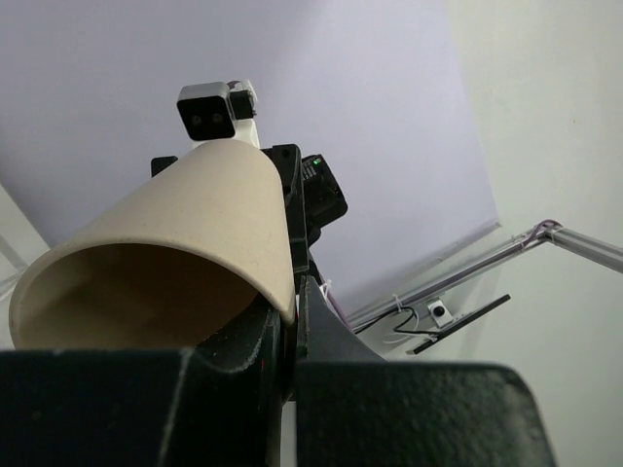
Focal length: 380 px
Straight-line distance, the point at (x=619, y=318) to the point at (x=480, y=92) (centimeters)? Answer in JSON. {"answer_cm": 84.7}
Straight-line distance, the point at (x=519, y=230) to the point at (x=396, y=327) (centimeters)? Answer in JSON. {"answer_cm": 44.1}
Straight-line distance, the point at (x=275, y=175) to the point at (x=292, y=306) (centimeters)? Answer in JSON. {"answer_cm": 10.1}
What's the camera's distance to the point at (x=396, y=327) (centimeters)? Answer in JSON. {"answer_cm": 85.0}
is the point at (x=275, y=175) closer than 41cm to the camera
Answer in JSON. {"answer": true}
